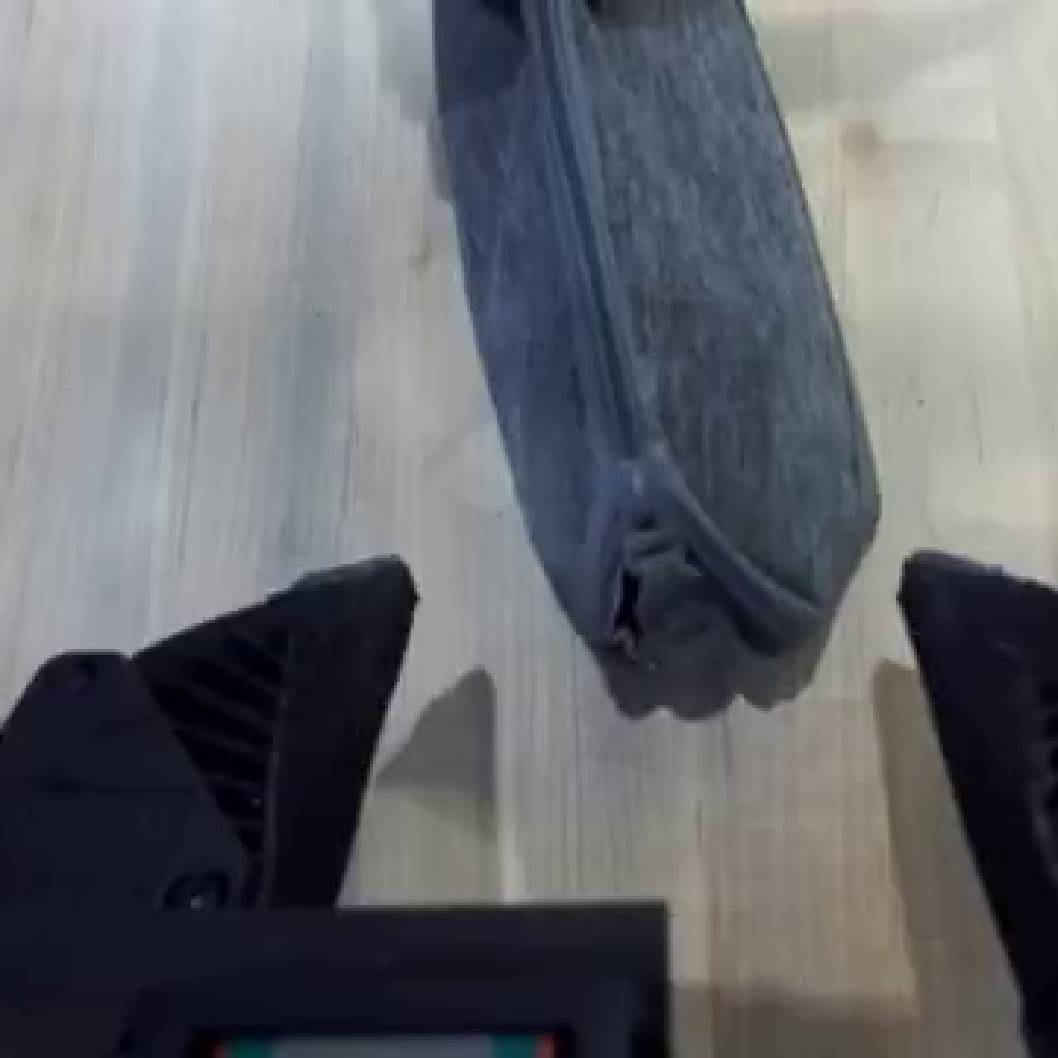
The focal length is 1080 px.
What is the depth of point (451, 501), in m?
0.286
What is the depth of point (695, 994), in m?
0.249
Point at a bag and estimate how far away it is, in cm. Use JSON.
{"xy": [642, 254], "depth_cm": 21.7}
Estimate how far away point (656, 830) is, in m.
0.260
